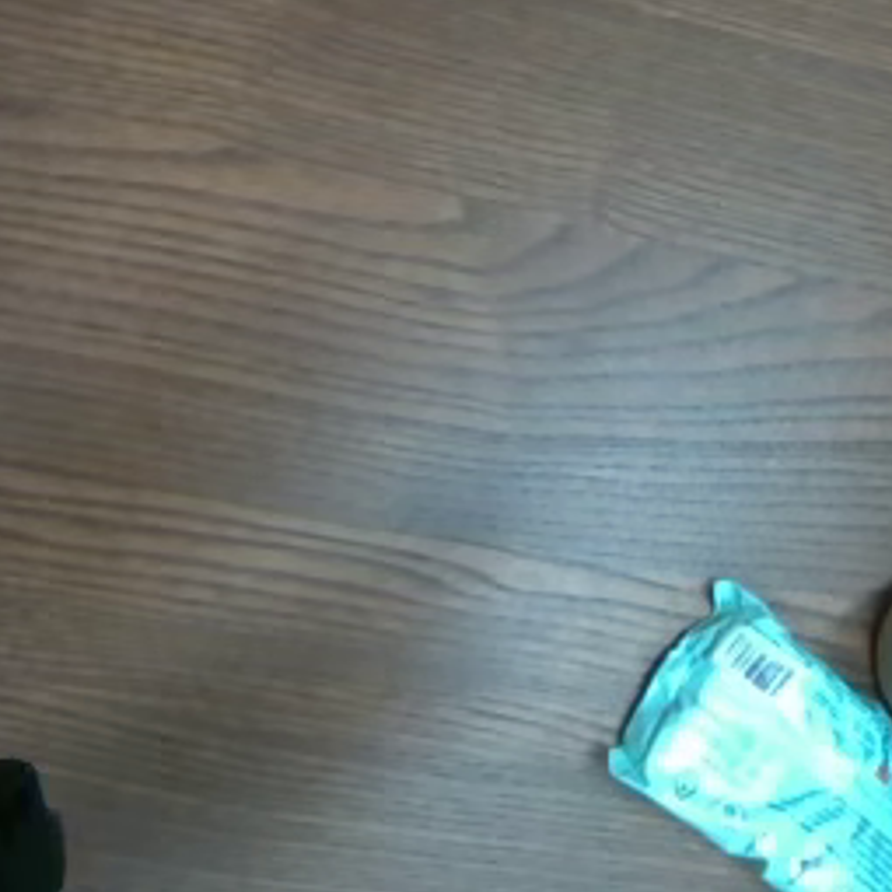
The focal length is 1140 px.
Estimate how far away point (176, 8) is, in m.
0.399
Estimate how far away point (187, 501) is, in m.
0.382
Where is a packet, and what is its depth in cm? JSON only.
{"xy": [760, 750], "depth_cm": 39.0}
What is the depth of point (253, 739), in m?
0.379
